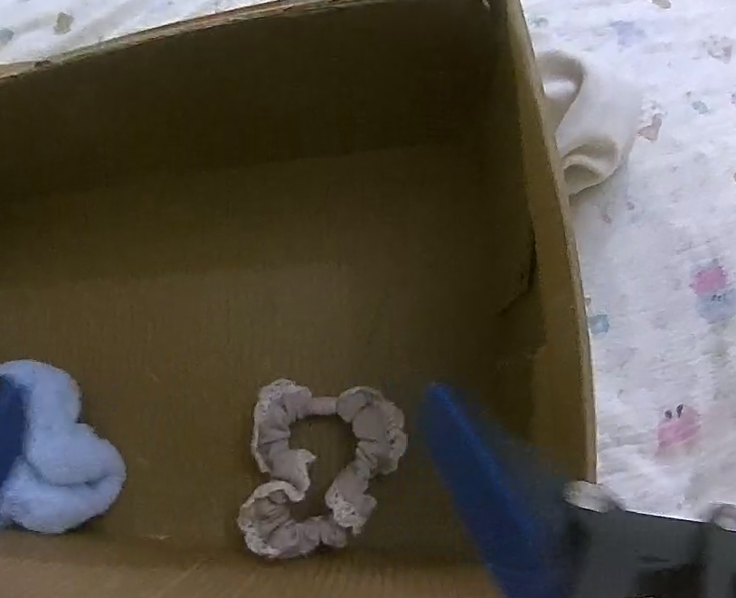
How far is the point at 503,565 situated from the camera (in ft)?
0.276

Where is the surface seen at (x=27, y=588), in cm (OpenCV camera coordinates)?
(-10.6, 10.4, 14.5)

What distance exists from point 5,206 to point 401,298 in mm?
222

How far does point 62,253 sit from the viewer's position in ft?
0.832

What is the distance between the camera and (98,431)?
234 mm

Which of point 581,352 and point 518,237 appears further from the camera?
point 518,237

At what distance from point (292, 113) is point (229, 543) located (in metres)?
0.179

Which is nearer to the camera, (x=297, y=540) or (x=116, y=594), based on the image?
(x=116, y=594)

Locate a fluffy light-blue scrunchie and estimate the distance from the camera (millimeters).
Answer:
(46, 462), 200 millimeters

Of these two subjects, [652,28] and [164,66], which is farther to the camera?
[652,28]

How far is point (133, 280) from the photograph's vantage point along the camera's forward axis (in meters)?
0.248

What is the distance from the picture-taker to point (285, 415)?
0.724 feet

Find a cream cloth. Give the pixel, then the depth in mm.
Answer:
(593, 132), 236 mm

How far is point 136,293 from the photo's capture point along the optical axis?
0.808 feet

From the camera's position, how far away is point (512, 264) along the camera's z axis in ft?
0.657

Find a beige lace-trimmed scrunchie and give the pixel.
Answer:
[322,467]

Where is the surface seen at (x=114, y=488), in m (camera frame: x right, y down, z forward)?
(-0.108, 0.089, 0.222)

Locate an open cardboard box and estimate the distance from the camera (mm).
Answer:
(200, 114), 199 mm

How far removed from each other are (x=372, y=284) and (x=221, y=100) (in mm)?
99

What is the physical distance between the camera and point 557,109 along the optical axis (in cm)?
24.5
